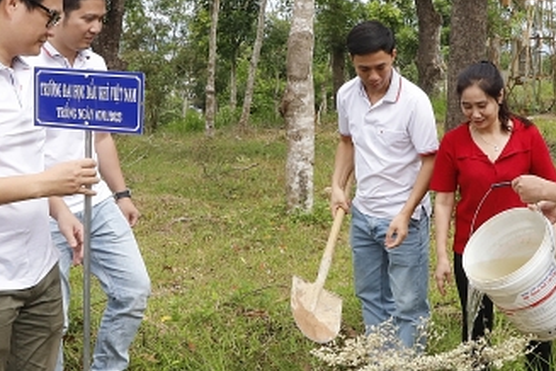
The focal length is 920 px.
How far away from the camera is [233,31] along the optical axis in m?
25.5

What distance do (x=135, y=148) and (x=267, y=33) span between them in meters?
12.5

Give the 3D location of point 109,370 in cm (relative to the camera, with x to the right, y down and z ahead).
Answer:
(-76, 84, 425)

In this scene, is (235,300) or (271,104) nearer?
(235,300)

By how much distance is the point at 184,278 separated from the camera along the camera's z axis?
657 centimetres

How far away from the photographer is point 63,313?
10.5ft

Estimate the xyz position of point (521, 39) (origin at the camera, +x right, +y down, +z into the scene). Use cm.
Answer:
(569, -340, 2116)

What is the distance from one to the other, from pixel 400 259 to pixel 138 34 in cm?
2440

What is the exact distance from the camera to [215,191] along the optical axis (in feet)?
35.6

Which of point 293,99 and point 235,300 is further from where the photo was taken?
point 293,99

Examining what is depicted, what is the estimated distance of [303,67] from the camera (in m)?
8.67

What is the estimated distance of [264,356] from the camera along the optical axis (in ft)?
15.7

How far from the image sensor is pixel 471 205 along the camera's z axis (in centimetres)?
378

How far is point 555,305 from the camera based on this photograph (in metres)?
3.15

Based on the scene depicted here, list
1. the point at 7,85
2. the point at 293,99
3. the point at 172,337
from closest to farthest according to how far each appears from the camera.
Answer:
the point at 7,85
the point at 172,337
the point at 293,99

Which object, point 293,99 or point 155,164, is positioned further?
point 155,164

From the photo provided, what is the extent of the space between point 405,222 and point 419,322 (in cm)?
49

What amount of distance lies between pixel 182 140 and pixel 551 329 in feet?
47.1

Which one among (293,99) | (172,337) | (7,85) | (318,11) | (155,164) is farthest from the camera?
(318,11)

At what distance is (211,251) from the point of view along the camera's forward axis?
24.8 ft

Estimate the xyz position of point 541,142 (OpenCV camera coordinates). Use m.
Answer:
(1.10, -0.18, 3.77)

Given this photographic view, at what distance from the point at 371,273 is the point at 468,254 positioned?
2.76ft

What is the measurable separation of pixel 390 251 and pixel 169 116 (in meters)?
25.0
